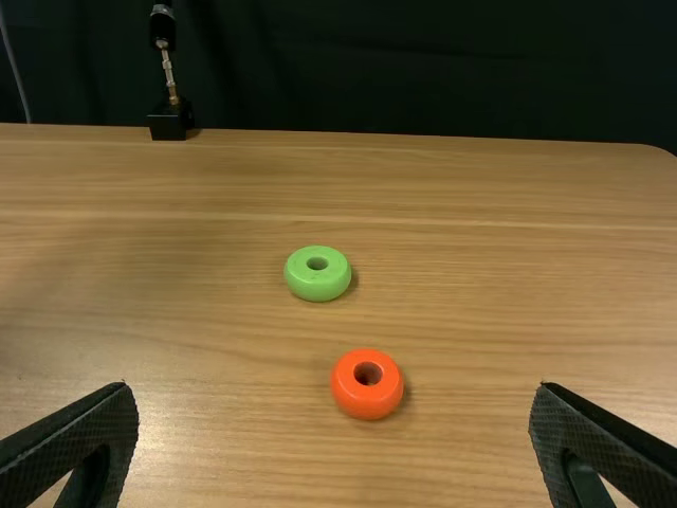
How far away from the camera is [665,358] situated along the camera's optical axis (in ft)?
0.927

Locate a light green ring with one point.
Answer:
(318, 284)

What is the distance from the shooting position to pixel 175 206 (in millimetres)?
425

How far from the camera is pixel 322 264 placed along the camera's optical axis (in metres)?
0.332

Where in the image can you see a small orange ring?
[369, 400]

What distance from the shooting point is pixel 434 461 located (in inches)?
8.76

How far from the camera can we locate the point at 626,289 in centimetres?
33.9

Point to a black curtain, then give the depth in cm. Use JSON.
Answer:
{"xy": [423, 64], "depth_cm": 63.7}

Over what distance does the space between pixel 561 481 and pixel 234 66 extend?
2.352ft

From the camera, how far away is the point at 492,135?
69.0 cm

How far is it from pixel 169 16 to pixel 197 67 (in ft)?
0.480

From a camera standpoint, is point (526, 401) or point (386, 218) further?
point (386, 218)

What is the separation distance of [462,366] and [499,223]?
0.194 metres

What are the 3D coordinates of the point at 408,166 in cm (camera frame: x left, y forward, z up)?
(-9.6, 51.1, 11.1)

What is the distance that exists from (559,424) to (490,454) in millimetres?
168

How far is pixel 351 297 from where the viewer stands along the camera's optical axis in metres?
0.324

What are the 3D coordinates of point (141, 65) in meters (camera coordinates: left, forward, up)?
(0.313, 0.668, 0.314)

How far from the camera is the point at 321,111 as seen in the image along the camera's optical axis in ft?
2.291

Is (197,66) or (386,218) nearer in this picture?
(386,218)

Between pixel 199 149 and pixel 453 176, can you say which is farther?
pixel 199 149
